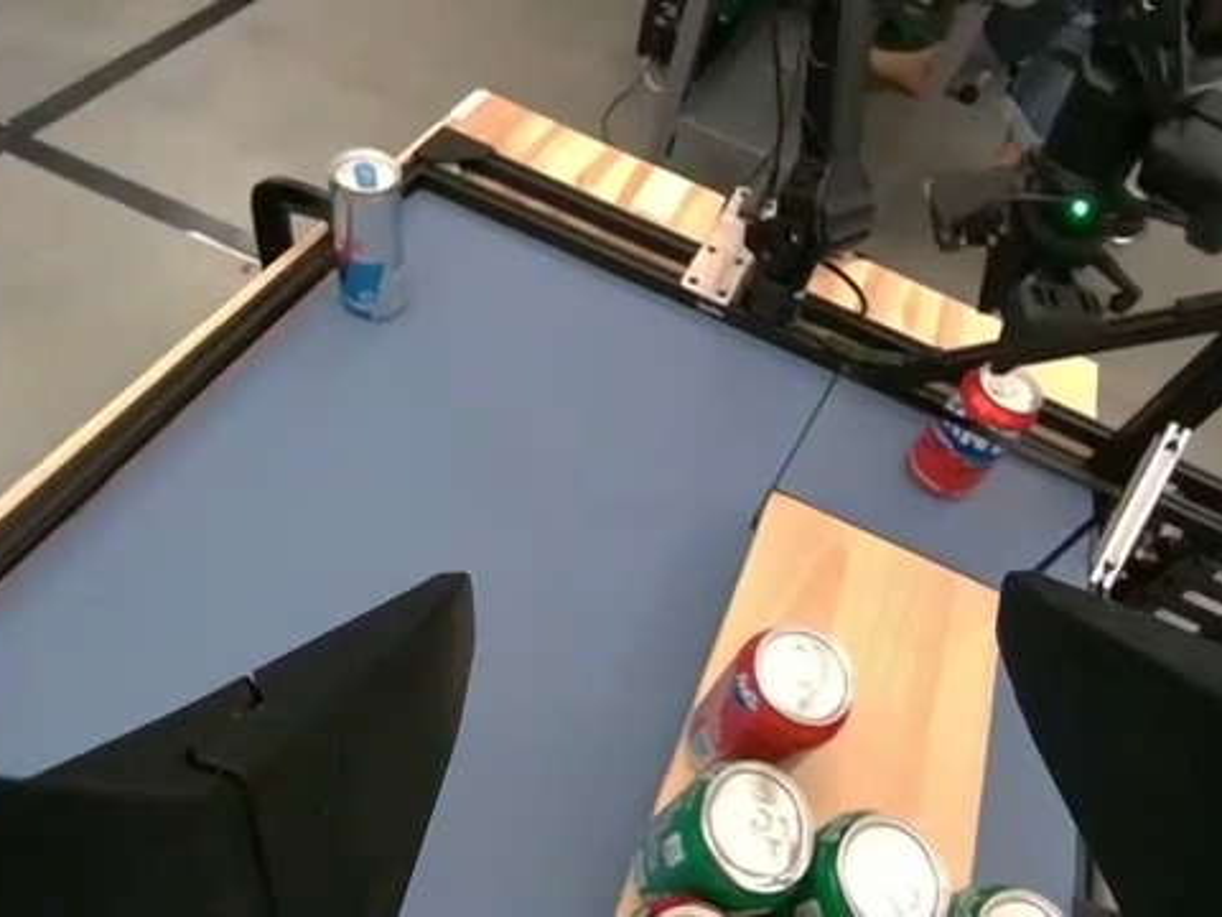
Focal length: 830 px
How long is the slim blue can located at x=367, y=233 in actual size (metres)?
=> Approximately 0.139 metres
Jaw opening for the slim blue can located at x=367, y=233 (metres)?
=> Approximately 0.052 metres
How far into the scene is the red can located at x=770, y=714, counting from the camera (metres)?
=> Approximately 0.409 metres
